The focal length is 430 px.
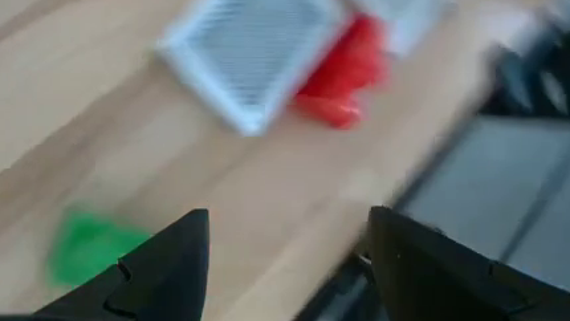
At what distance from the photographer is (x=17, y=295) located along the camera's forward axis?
17.9cm

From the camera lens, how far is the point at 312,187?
276 millimetres

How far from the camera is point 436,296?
0.251 feet

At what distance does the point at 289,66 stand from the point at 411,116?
0.443 ft

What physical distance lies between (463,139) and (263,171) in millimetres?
205

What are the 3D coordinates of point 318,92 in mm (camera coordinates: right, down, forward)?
(18, -37, 231)

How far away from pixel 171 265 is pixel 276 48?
17.0 cm

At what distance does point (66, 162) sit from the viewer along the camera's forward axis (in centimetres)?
18.4

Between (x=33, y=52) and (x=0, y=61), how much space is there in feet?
0.04

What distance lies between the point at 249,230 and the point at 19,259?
4.71 inches

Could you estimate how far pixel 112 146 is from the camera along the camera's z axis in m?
0.20

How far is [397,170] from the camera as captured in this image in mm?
326

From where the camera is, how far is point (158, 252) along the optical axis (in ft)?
0.26

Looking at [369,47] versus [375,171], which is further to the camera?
[375,171]

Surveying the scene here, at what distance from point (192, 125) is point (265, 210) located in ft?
0.23

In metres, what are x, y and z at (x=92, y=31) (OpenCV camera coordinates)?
(-0.086, -0.058, 0.183)

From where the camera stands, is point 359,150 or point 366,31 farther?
point 359,150

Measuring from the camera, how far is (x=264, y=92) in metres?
0.22

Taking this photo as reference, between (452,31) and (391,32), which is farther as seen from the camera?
(452,31)

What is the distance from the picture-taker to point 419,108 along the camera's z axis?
13.09 inches

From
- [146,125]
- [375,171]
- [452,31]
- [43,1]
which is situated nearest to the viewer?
[43,1]

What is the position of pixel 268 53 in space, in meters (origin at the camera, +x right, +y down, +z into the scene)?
(-0.009, -0.055, 0.221)

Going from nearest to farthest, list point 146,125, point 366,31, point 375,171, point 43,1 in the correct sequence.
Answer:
point 43,1 → point 146,125 → point 366,31 → point 375,171
